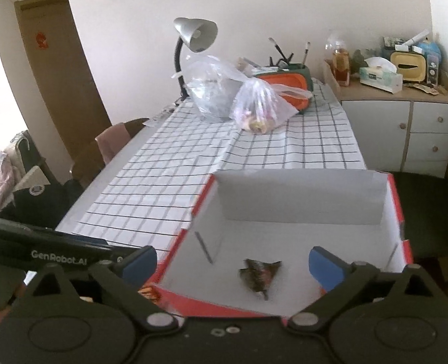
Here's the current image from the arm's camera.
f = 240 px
1. What's the distance to the spot at (x=238, y=139) from the camera position, in cm?
The spot at (x=238, y=139) sits about 69 cm away.
2. What's the distance to the desk lamp @ (x=193, y=42) from the camera position, in cm?
The desk lamp @ (x=193, y=42) sits about 78 cm away.
3. What's the distance to the white cabinet @ (x=404, y=122) from the camera position, in cm?
The white cabinet @ (x=404, y=122) sits about 71 cm away.
